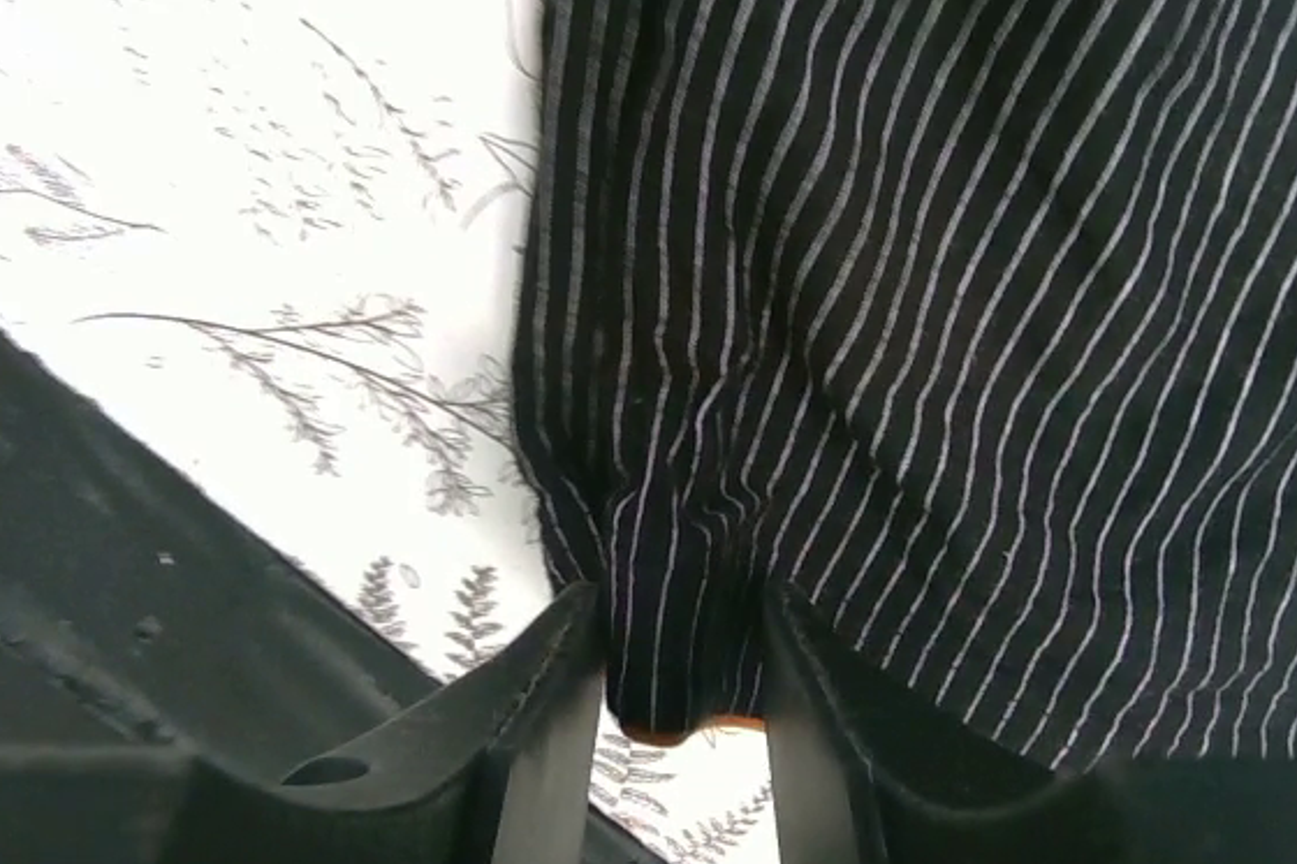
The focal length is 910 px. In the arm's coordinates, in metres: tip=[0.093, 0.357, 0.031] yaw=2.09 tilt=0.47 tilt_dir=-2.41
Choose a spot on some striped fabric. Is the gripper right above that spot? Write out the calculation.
Striped fabric: at (978, 302)
Going straight down, the gripper lands at: (680, 604)
Gap right in the image ≈ 0.043 m
Gap up in the image ≈ 0.049 m
Image right, in the arm's axes = (cos(yaw), sin(yaw)) = (cos(2.09), sin(2.09)) = (-0.496, 0.868)
Image up, in the arm's axes = (-sin(yaw), cos(yaw)) = (-0.868, -0.496)
Move = gap right × image right + gap up × image up = 0.043 × (-0.496, 0.868) + 0.049 × (-0.868, -0.496) = (-0.064, 0.013) m
Target = tip + move = (0.093, 0.357) + (-0.064, 0.013) = (0.029, 0.370) m
Distance to move = √((-0.064)² + 0.013²) = 0.065 m
Lined up (within 0.02 m)? 0.065 ≥ 0.02, so no
